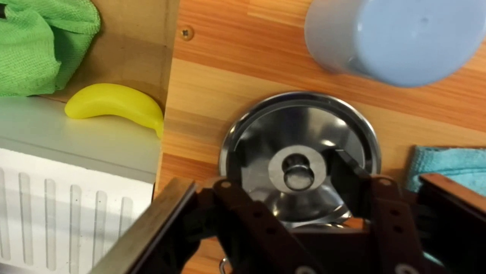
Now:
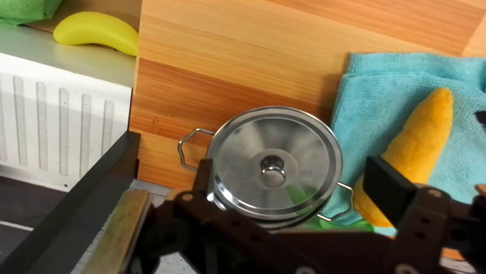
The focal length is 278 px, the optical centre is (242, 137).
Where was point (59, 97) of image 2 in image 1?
[70, 195]
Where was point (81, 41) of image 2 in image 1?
[95, 113]
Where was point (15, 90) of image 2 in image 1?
[21, 187]
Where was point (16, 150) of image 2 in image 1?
[20, 249]
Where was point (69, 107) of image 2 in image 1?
[81, 205]
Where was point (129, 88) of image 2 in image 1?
[150, 184]
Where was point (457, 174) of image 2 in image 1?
out of view
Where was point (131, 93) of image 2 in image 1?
[153, 190]
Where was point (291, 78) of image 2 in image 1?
hidden
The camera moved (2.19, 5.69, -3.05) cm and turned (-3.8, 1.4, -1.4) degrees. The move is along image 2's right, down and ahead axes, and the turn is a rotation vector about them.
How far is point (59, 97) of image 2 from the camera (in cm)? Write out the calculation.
Match in image 1: (70, 195)
Lens distortion: small
Without the rotation = (70, 195) rotated by (3.8, -1.4, 1.4) degrees = (61, 172)
Disparity in y = 172 - 97 = 75 px
Pixels from centre = 172 - 137 = 35 px
Depth = (focal length * move down - pixels from centre * move ahead) / disparity = (278 * 5.69 - 35 * (-3.05)) / 75 = (1581.82 - (-106.75)) / 75 = 1688.57 / 75 = 22.5 cm
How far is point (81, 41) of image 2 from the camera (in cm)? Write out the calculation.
Match in image 1: (95, 113)
Lens distortion: small
Without the rotation = (95, 113) rotated by (3.8, -1.4, 1.4) degrees = (86, 90)
Disparity in y = 90 - 41 = 49 px
Pixels from centre = 90 - 137 = -47 px
Depth = (focal length * move down - pixels from centre * move ahead) / disparity = (278 * 5.69 - (-47) * (-3.05)) / 49 = (1581.82 - 143.35) / 49 = 1438.47 / 49 = 29.4 cm
